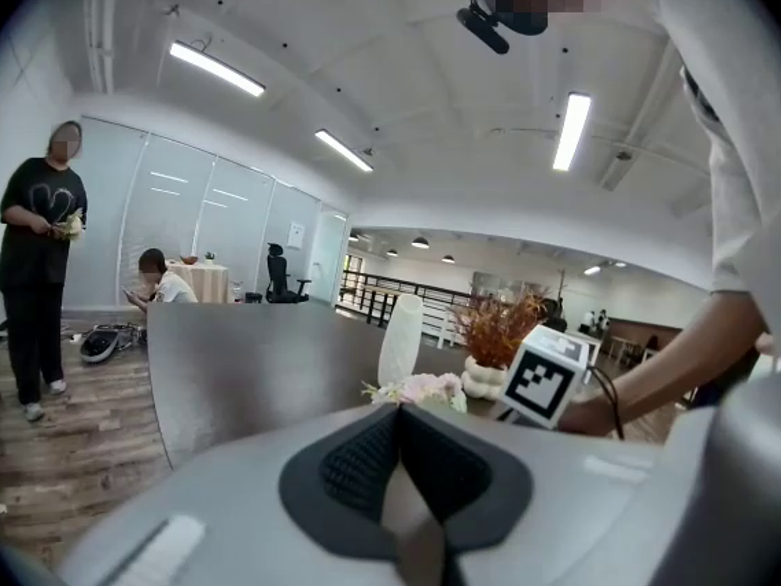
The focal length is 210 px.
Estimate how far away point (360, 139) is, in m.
3.24
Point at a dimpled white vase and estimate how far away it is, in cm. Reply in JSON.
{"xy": [402, 341], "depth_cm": 40.4}
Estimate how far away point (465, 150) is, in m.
3.12
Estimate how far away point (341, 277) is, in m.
4.83
